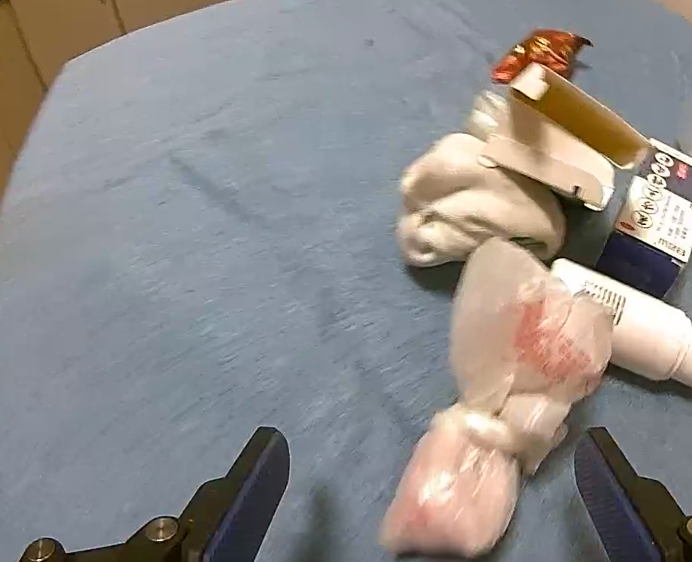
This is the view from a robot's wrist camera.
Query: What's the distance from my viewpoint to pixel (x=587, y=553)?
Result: It's 120 mm away.
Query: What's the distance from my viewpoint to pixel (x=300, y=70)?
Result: It's 304 mm away.
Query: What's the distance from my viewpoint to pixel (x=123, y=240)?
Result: It's 225 mm away.
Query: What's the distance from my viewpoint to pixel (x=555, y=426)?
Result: It's 124 mm away.
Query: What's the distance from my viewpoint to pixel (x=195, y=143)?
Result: It's 266 mm away.
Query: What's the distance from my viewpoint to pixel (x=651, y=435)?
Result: It's 139 mm away.
